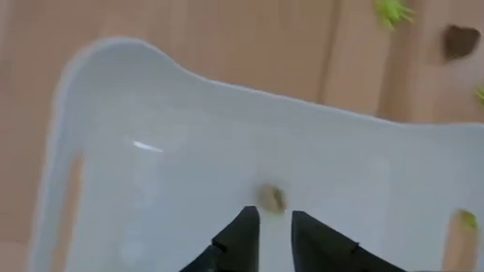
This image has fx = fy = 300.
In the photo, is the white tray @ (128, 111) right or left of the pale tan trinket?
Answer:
Left.
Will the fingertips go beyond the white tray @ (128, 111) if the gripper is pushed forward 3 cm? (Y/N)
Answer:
N.
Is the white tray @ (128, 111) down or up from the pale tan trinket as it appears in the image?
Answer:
Up.
